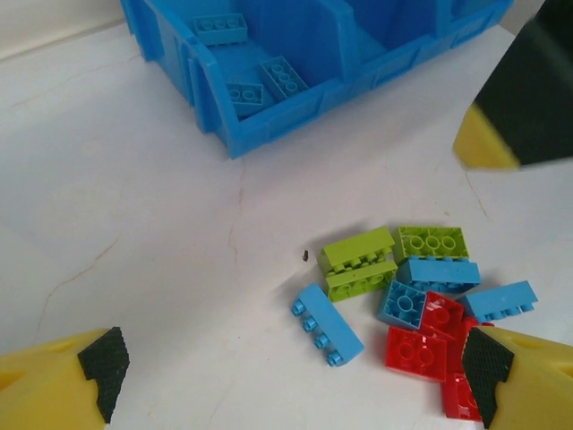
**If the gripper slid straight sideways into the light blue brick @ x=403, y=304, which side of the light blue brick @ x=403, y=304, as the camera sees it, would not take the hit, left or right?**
right

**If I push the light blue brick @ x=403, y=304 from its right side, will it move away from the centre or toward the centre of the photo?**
toward the centre

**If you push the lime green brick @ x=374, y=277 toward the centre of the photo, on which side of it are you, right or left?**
right

